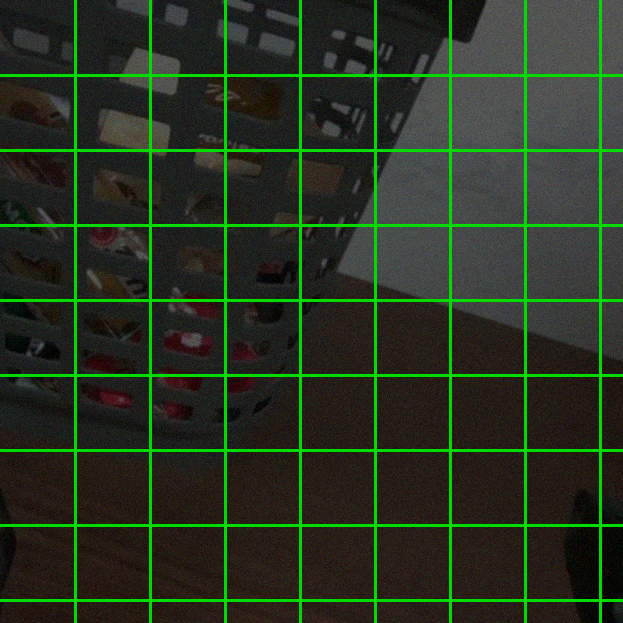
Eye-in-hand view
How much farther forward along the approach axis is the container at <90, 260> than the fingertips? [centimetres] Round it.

Estimated 15 cm.

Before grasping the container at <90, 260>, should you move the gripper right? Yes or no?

no

